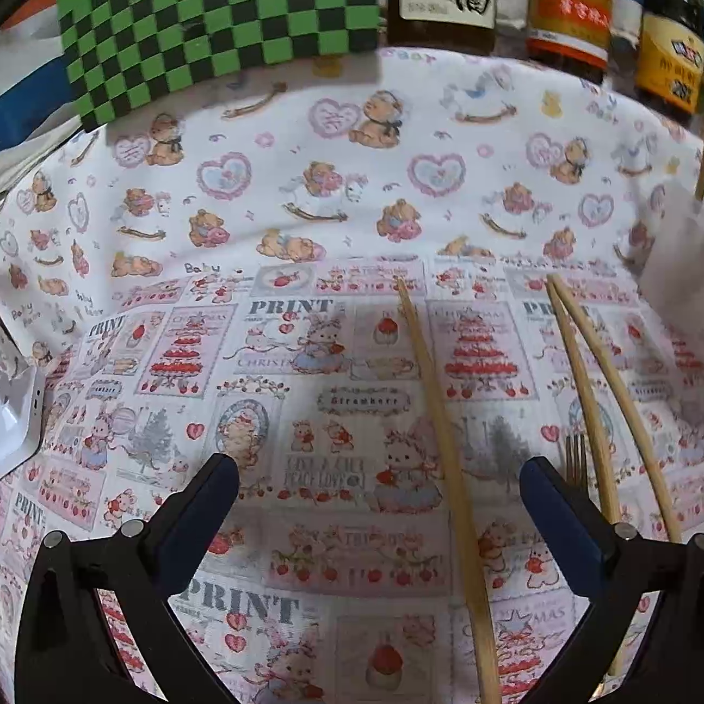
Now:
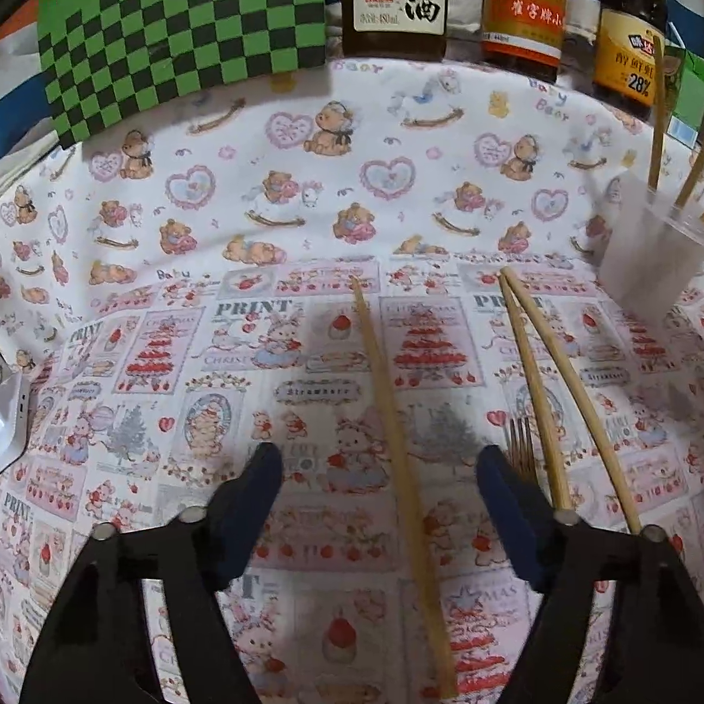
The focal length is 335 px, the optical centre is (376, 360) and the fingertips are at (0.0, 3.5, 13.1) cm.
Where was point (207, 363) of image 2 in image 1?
[240, 365]
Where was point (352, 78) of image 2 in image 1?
[403, 67]
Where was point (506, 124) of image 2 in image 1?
[558, 124]
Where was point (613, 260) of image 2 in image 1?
[654, 269]
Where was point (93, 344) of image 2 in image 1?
[114, 339]
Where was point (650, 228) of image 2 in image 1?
[693, 239]
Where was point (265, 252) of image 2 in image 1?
[303, 248]
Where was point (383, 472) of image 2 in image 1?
[436, 490]
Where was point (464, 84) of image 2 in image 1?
[518, 80]
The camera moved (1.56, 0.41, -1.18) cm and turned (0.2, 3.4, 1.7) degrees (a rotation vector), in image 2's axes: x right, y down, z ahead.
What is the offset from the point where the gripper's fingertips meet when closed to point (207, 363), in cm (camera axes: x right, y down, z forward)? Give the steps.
Match in image 1: (240, 365)
Lens distortion: too large to triangulate
Depth by eye ≈ 18.2 cm
Right of the camera ≈ -10.1 cm
Down from the camera ≈ 0.2 cm
From the fingertips = (right, down, depth) − fingertips = (-10.1, 0.2, 18.2) − (0.0, 3.5, 13.1) = (-10.1, -3.3, 5.1) cm
If I closed now, would that point be between the fingertips? no
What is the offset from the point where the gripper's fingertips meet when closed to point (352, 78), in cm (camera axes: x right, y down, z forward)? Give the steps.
Match in image 1: (403, 67)
Lens distortion: too large to triangulate
Depth by eye ≈ 14.1 cm
Right of the camera ≈ -1.3 cm
Down from the camera ≈ -16.2 cm
From the fingertips = (right, down, depth) − fingertips = (-1.3, -16.2, 14.1) − (0.0, 3.5, 13.1) = (-1.3, -19.7, 1.0) cm
If I closed now, would that point be between the fingertips? no
